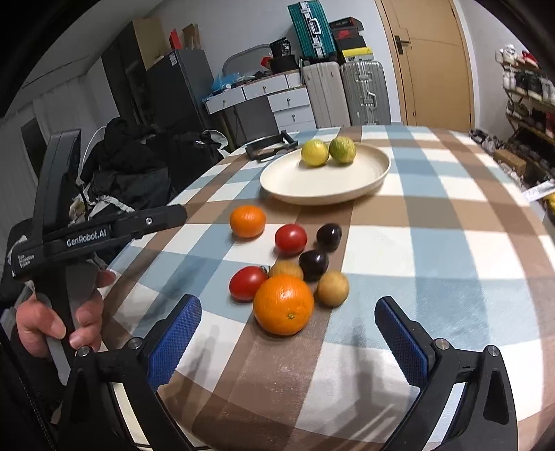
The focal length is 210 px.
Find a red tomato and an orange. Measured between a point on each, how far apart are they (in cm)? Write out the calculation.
Red tomato: at (247, 279), depth ~ 16.8 cm
Orange: at (284, 301), depth ~ 12.9 cm
Offset in the image plane ~ 3.1 cm
Depth offset = 16.8 - 12.9 = 3.9 cm
Distance = sqrt(offset in the image plane**2 + depth offset**2) = sqrt(3.1**2 + 3.9**2) = 5.0 cm
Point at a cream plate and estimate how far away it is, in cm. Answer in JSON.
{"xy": [291, 182], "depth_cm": 32.9}
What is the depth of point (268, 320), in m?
0.130
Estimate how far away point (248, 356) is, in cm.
14.2
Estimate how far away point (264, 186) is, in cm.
29.9
